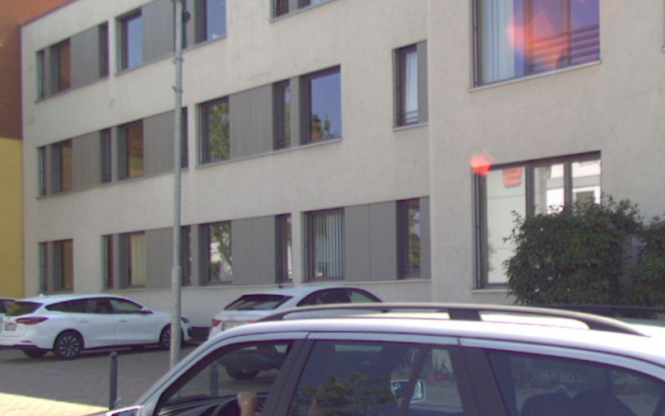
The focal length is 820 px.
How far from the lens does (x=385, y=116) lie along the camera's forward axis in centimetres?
1842

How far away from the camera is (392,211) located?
18159 mm

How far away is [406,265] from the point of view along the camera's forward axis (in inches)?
706

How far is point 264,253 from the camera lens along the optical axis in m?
21.1

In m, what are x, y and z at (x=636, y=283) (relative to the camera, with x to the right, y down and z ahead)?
(4.32, 1.03, 11.23)

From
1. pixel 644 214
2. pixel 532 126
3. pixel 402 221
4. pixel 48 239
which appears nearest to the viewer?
pixel 644 214

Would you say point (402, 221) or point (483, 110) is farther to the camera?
point (402, 221)

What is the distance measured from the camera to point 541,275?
33.4 feet

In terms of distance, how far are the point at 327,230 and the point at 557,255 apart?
34.5 ft

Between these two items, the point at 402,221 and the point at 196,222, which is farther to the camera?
the point at 196,222

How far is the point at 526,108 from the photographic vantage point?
12799mm

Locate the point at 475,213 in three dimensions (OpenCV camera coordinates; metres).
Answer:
(2.39, 0.09, 13.49)

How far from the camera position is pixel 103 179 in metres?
27.2

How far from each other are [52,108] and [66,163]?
3306 millimetres

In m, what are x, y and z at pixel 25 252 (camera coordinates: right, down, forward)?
(-10.80, 1.59, 30.40)

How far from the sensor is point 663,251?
31.9 feet

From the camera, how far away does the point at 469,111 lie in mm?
13606

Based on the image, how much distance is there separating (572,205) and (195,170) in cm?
1341

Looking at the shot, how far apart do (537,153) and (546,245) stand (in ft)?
9.12

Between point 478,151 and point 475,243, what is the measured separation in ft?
4.83

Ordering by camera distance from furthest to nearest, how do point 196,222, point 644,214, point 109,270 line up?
point 109,270, point 196,222, point 644,214

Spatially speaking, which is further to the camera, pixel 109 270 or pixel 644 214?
pixel 109 270

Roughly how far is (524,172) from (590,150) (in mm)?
1605
